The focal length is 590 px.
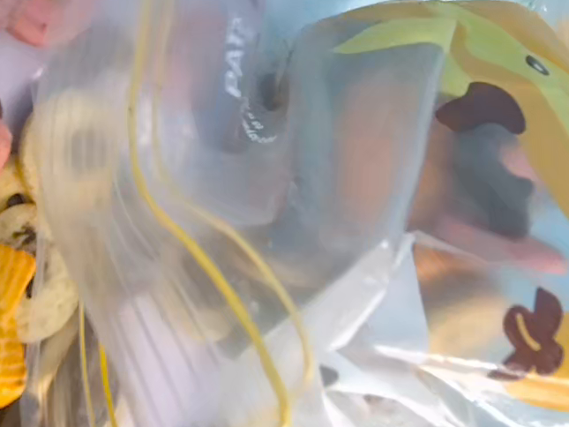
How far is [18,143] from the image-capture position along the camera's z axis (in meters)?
0.137

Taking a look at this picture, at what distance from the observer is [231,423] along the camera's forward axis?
9.1 centimetres

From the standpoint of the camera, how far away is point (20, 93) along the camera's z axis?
0.134 meters

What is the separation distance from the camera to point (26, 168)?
134 mm

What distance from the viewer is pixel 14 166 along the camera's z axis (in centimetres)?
13.4
